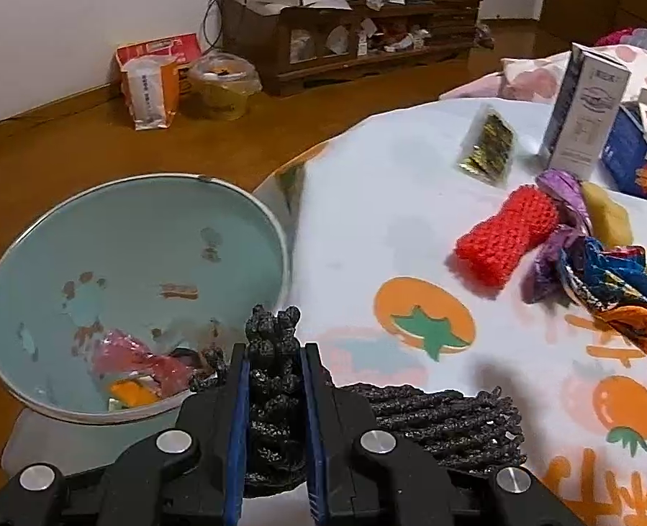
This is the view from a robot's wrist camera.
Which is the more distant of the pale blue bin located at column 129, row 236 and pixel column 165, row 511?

pale blue bin located at column 129, row 236

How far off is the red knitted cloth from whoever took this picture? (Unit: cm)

28.4

